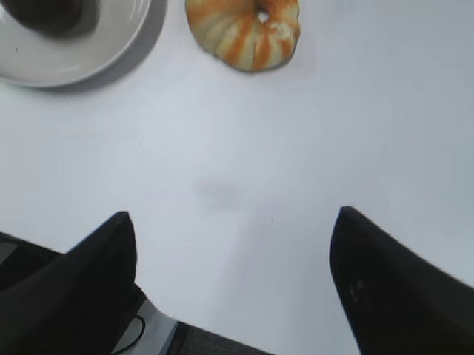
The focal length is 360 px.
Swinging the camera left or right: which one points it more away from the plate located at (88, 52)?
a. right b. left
a. right
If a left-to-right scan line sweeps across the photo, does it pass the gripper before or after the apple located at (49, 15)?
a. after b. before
a. after
